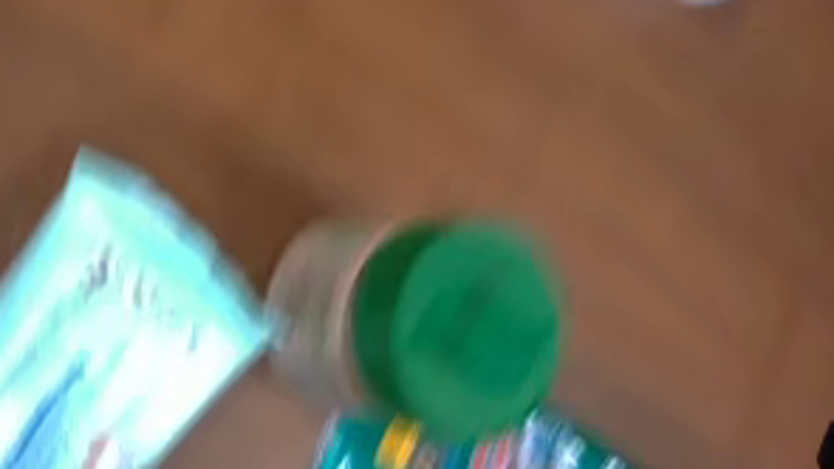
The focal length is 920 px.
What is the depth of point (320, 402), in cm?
33.3
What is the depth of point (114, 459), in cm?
26.0
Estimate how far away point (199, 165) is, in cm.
31.9
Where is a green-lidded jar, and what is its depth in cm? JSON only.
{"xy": [417, 303], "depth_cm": 26.0}
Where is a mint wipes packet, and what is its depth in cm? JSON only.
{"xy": [120, 331], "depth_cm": 26.6}
